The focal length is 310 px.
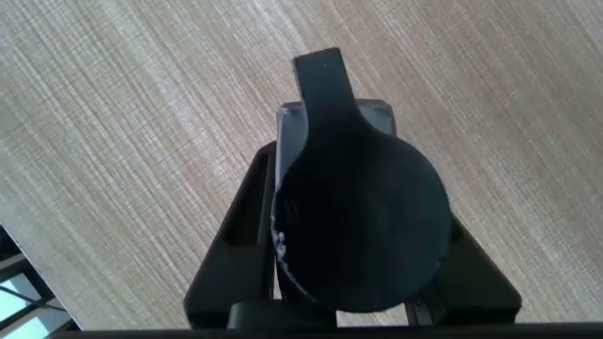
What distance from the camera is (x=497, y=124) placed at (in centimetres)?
19.1

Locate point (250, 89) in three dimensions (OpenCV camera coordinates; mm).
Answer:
(-30, -47, 183)

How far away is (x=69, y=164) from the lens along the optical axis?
0.577 feet

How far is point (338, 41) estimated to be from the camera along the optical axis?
186 mm

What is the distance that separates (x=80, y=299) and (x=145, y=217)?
0.196 feet

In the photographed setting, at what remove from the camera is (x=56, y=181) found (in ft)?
0.575

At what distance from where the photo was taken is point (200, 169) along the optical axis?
0.180m

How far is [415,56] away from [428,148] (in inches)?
2.24

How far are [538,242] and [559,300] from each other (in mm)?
38

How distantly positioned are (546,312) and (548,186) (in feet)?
0.255

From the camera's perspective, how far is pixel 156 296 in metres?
0.178

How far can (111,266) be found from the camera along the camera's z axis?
176 millimetres

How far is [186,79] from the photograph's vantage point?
18.1cm

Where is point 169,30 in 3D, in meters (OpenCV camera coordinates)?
(-0.077, -0.082, 0.180)

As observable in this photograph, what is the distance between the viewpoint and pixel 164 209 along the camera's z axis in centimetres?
17.9

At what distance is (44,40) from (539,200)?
312mm

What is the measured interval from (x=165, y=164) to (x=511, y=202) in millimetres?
212

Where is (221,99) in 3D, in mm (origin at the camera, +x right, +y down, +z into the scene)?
(-46, -41, 182)
